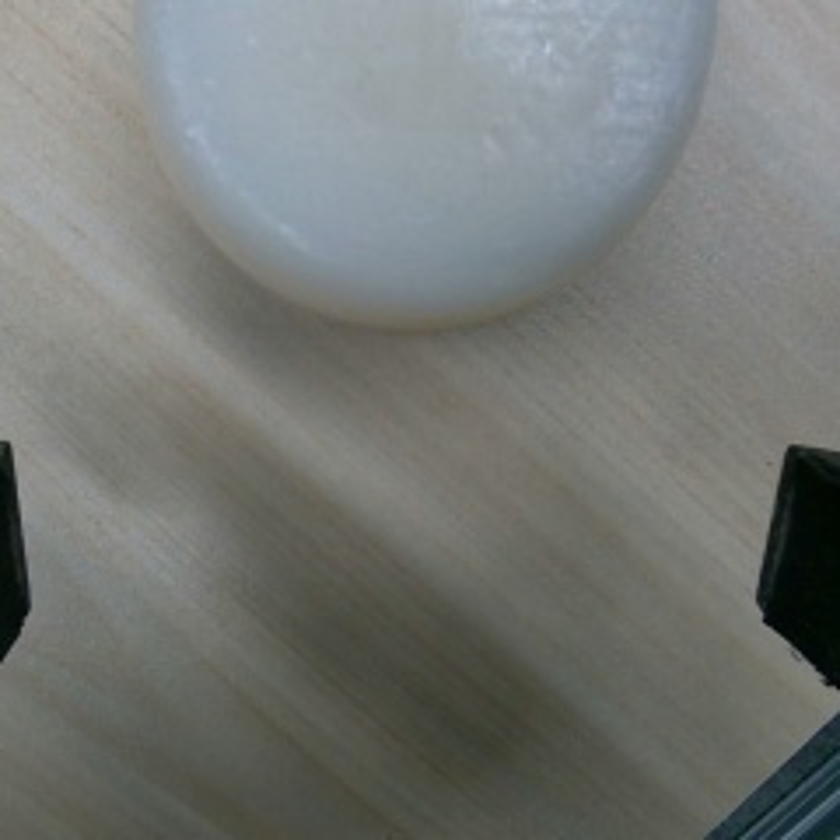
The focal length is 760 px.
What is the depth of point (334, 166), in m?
0.081
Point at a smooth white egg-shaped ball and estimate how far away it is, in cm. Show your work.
Pixel: (421, 148)
Opposite edges: (162, 162), (673, 162)
Size in the image = 673 - 162 = 511 px
True size ~ 5.6 cm
Distance from the camera = focal length * true size / size in the image = 760 * 5.6 / 511 = 8.3 cm
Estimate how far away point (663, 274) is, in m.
0.121
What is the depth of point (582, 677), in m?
0.134
